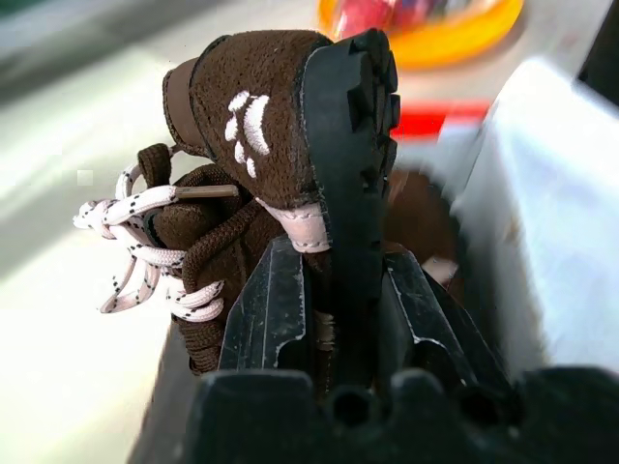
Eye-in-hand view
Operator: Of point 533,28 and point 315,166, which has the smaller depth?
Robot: Point 315,166
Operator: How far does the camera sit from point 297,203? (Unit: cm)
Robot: 6.9 cm
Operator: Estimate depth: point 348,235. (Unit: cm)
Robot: 7.0 cm
